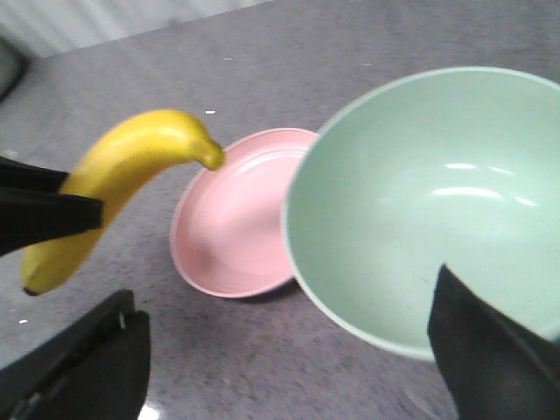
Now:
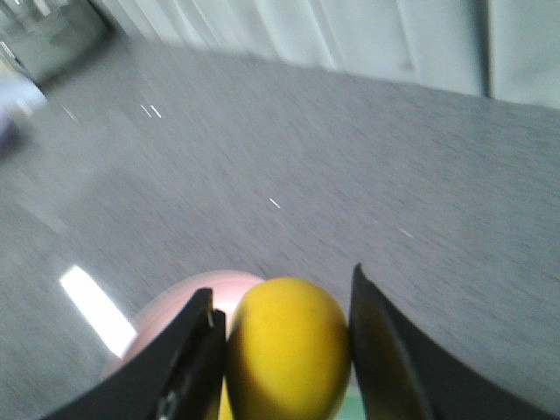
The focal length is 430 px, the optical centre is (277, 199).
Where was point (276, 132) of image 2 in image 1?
[225, 58]
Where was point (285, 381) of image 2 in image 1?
out of view
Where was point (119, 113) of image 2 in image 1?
[63, 111]
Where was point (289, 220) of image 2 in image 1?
[264, 101]
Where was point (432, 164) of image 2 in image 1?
[363, 21]
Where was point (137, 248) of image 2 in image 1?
hidden
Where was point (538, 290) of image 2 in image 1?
[473, 48]
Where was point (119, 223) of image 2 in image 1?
hidden
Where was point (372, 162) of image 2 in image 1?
[315, 40]
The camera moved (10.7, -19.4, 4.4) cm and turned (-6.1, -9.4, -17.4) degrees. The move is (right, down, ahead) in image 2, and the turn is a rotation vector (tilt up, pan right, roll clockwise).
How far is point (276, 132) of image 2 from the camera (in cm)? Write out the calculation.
Same point in image 1: (225, 58)
Lens distortion: small
Without the rotation = (225, 58) rotated by (6.1, 9.4, 17.4) degrees = (348, 7)
Disparity in y = 7 - 132 = -125 px
Pixels from centre = 7 - 199 = -192 px
Depth = (focal length × move down - pixels from centre × move ahead) / disparity = (430 × (-19.4) - (-192) × 4.4) / (-125) = (-8342 - (-844.8)) / (-125) = -7497.2 / (-125) = 60.0 cm
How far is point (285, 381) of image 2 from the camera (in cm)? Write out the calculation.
Same point in image 1: out of view, so can't triangulate
Depth by eye ≈ 9.8 cm
